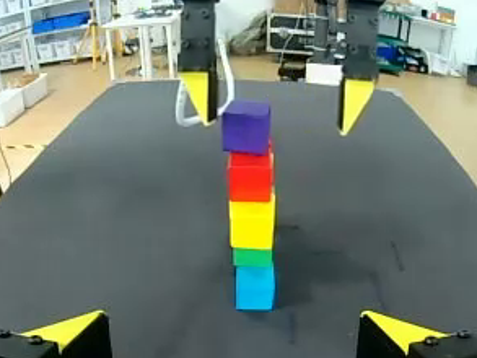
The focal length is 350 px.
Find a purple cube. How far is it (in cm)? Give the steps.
Position in the image: (245, 119)
Endpoints: (222, 126), (269, 126)
Size in the image = 269 - 222 = 47 px
Physical size ~ 3.2 cm
Distance = focal length * physical size / size in the image = 350 * 3.2 / 47 = 23.8 cm
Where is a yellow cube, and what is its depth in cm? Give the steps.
Position in the image: (253, 220)
Endpoints: (252, 202), (252, 248)
Size in the image = 248 - 202 = 46 px
Physical size ~ 3.4 cm
Distance = focal length * physical size / size in the image = 350 * 3.4 / 46 = 25.9 cm
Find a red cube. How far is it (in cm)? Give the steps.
Position in the image: (248, 168)
Endpoints: (250, 155), (250, 200)
Size in the image = 200 - 155 = 45 px
Physical size ~ 3.1 cm
Distance = focal length * physical size / size in the image = 350 * 3.1 / 45 = 24.1 cm
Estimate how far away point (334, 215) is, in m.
0.377
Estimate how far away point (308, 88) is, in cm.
72.7
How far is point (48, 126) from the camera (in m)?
2.458
